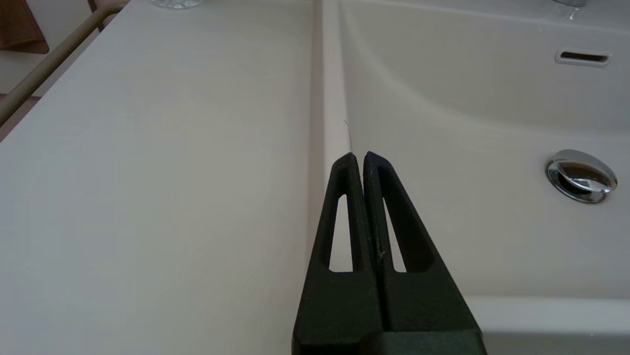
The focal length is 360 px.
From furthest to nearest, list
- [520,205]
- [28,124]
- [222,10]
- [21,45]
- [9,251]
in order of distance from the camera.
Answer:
[21,45], [222,10], [520,205], [28,124], [9,251]

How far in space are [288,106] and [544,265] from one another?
0.272 meters

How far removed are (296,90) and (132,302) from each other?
8.91 inches

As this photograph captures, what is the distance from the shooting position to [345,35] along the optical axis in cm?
36.8

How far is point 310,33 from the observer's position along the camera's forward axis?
1.386 ft

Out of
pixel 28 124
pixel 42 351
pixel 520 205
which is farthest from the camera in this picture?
pixel 520 205

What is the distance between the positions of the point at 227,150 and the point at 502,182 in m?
0.288

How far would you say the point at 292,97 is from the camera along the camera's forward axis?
33.3cm

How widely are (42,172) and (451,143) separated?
1.244 ft

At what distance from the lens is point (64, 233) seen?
219 mm

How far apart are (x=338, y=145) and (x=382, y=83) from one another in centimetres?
24.2

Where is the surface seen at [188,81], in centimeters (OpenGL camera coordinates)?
(-11.7, 8.9, -33.4)

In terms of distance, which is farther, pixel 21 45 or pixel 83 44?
pixel 21 45

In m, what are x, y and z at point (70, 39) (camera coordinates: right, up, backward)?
(-0.251, 0.142, -0.372)

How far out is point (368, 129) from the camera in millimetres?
371

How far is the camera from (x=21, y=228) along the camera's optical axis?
218 mm

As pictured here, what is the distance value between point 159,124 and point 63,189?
8.4 centimetres

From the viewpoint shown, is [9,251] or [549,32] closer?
[9,251]

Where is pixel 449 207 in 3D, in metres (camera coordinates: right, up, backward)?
(0.130, -0.029, -0.336)

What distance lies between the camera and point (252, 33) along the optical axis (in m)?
0.407

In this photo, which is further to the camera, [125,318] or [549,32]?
[549,32]

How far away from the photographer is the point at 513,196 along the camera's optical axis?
0.361m

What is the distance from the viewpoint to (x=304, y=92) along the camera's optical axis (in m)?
0.340
